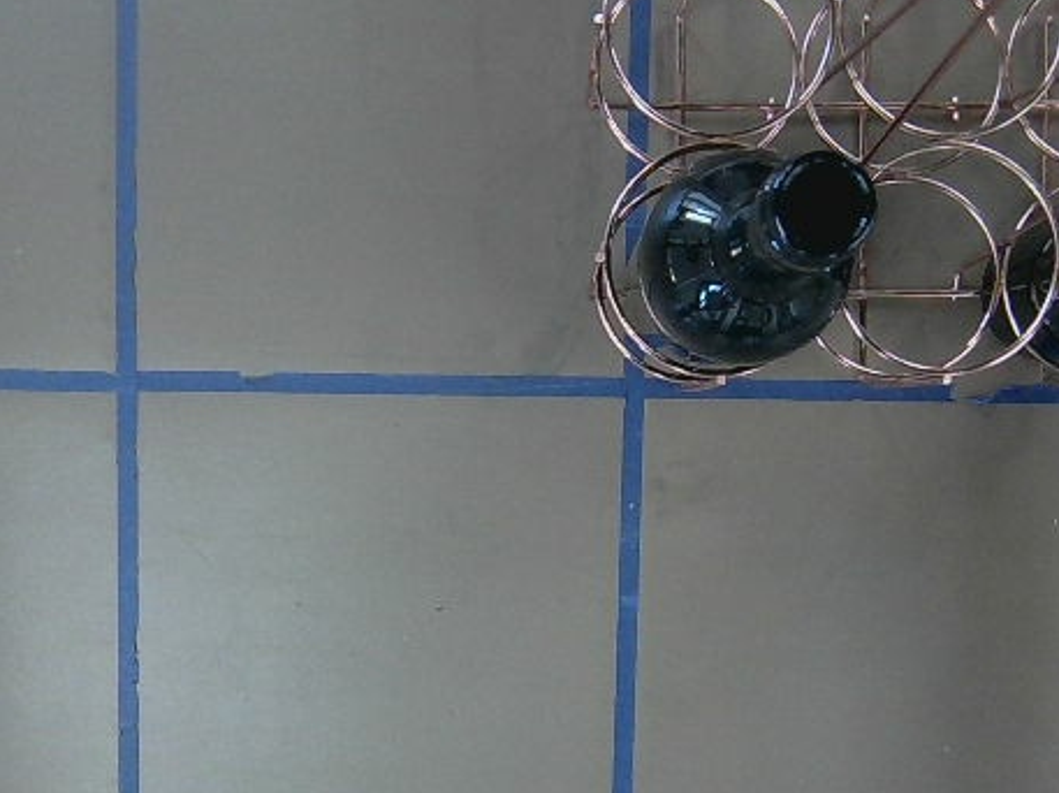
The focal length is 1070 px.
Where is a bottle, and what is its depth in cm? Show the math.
Position in the image: (728, 293)
Opposite edges: (753, 363), (758, 152)
Apparent span = sqrt((758 - 753)^2 + (363 - 152)^2) = 211 px
True span: about 6.8 cm
Distance from the camera = focal length * true span / apparent span = 1070 * 6.8 / 211 = 34.5 cm
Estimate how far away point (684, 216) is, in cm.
35.0
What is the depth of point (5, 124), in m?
0.507
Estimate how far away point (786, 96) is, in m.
0.509
